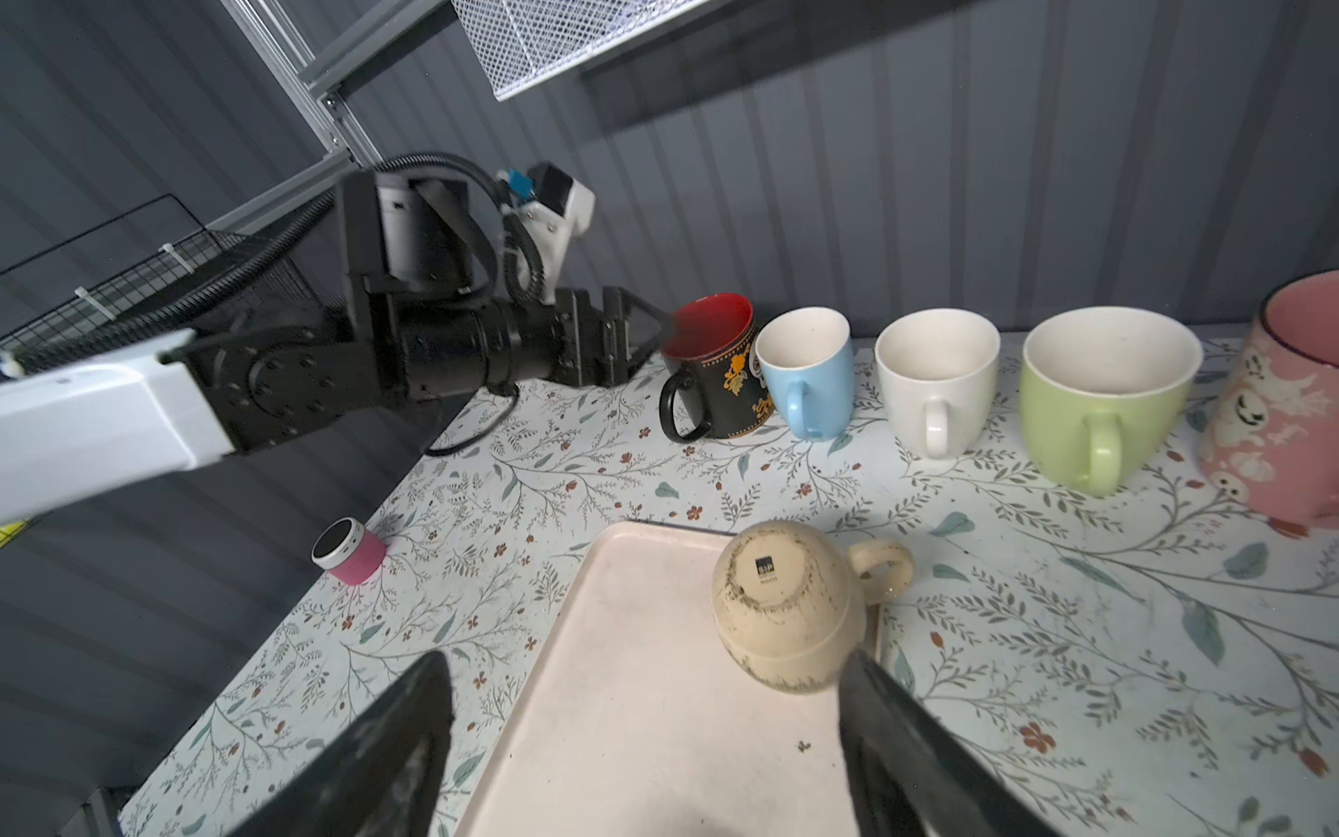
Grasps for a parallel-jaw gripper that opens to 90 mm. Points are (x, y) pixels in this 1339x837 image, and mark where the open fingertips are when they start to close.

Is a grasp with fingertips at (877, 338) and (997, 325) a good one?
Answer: No

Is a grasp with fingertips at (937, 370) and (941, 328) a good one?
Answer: Yes

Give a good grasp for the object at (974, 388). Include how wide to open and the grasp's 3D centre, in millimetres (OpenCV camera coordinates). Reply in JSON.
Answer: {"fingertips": [[872, 377], [1004, 370]], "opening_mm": 90, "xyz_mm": [228, -27, 374]}

